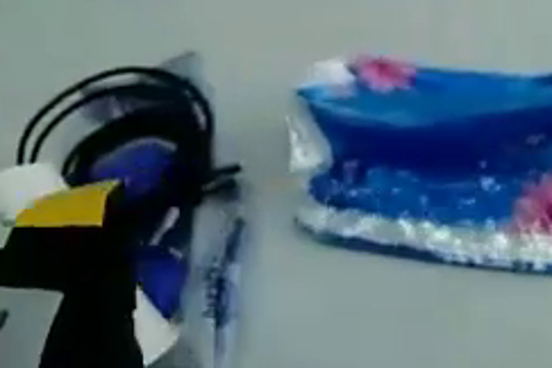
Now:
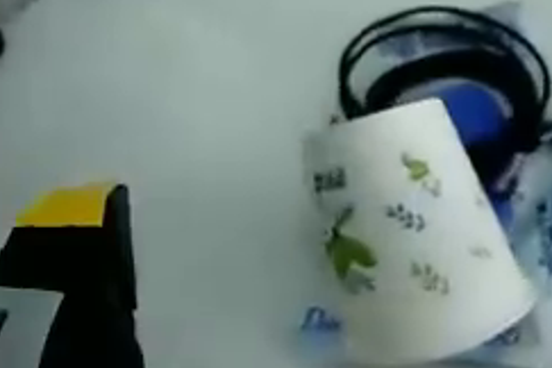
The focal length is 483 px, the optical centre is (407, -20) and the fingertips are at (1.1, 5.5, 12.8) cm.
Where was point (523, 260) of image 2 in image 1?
[185, 313]
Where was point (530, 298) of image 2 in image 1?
[178, 350]
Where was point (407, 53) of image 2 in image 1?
[102, 118]
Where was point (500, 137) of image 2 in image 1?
[165, 191]
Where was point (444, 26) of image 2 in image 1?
[129, 86]
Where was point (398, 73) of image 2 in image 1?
[92, 141]
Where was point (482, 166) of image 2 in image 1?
[133, 222]
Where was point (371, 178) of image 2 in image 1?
out of view
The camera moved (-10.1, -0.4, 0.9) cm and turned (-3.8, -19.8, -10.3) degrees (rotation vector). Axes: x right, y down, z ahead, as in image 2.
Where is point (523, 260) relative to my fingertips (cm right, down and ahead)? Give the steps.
Same point in image 1: (185, 313)
Lens distortion: too large to triangulate
Estimated depth ≈ 17.6 cm
Right of the camera ≈ 4.9 cm
Down from the camera ≈ 11.9 cm
From the fingertips = (right, down, depth) - fingertips = (4.9, 11.9, 17.6) - (1.1, 5.5, 12.8) = (3.8, 6.4, 4.8) cm
If I closed now, would that point be between the fingertips? no
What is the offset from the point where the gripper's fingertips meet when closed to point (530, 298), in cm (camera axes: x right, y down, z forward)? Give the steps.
Same point in image 1: (178, 350)
Lens distortion: too large to triangulate
Estimated depth ≈ 13.5 cm
Right of the camera ≈ 4.2 cm
Down from the camera ≈ 10.9 cm
From the fingertips = (right, down, depth) - fingertips = (4.2, 10.9, 13.5) - (1.1, 5.5, 12.8) = (3.1, 5.4, 0.7) cm
If I closed now, would that point be between the fingertips? no
